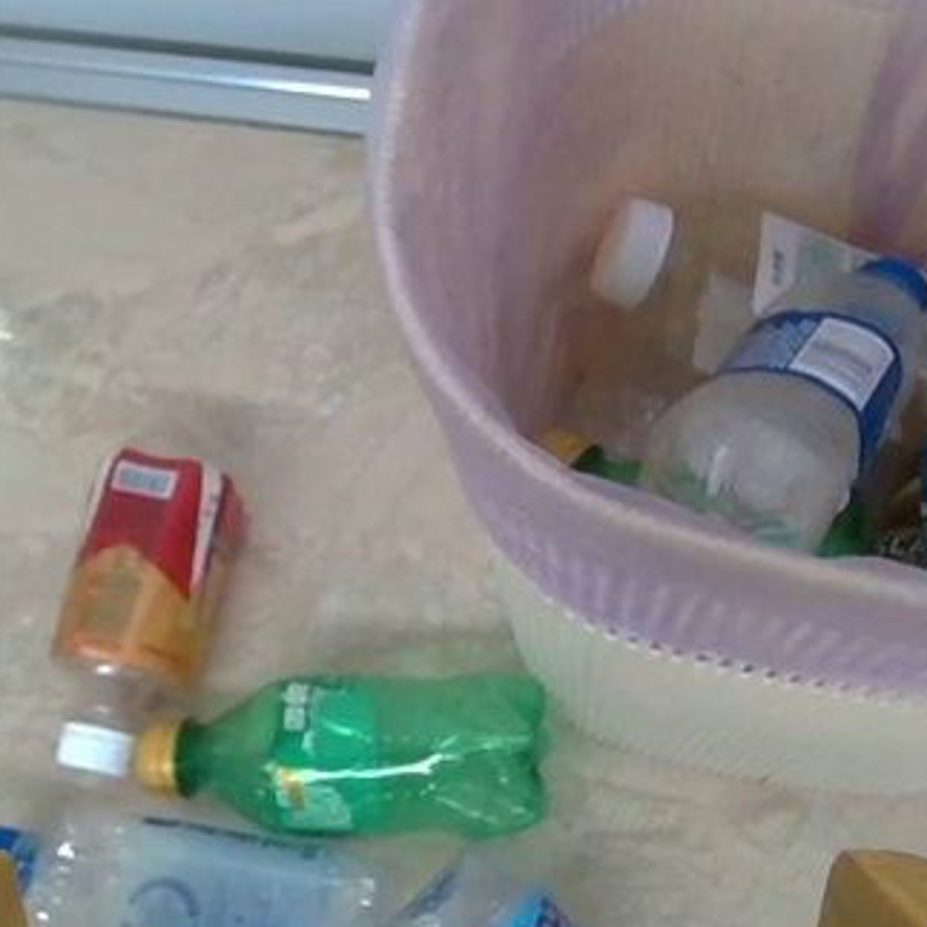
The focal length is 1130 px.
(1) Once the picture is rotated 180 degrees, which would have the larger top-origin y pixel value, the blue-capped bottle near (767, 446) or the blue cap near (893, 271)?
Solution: the blue cap
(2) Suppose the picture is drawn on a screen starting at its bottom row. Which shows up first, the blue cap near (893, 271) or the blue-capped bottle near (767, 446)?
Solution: the blue-capped bottle
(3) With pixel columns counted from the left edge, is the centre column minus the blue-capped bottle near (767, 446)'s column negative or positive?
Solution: negative
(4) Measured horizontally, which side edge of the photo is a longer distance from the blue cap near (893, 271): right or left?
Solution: left
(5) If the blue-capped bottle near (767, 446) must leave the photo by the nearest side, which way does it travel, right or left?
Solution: right
